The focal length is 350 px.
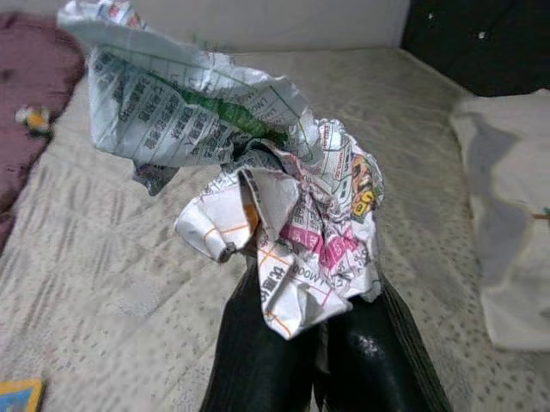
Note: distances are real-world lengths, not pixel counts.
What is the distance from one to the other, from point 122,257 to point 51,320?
13.0cm

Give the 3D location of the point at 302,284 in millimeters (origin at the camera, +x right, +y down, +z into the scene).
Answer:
(5, 15, 64)

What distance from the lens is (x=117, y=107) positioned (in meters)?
0.069

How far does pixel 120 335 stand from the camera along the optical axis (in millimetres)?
470

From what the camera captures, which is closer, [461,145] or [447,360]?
[447,360]

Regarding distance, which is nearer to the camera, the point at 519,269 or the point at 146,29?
the point at 146,29

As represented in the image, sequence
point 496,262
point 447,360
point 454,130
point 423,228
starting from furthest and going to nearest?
point 454,130 > point 423,228 > point 496,262 > point 447,360

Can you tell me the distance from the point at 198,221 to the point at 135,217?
2.028ft

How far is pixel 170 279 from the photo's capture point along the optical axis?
540mm

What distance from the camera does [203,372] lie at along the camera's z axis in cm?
43.6

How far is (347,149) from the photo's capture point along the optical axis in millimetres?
92

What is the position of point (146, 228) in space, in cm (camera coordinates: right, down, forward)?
(-22.9, 4.3, 61.9)

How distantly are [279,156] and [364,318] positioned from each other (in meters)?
0.041

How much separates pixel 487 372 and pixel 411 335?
49.5 cm

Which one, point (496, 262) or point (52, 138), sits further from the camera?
point (52, 138)

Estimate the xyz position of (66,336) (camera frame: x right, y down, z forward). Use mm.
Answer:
(-280, 176, 466)

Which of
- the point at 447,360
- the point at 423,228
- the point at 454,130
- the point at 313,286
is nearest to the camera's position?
the point at 313,286

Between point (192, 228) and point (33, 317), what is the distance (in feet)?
1.788

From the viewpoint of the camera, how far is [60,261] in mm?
558

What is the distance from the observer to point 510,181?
586 millimetres

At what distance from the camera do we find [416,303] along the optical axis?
521mm

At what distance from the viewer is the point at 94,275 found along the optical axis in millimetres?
539
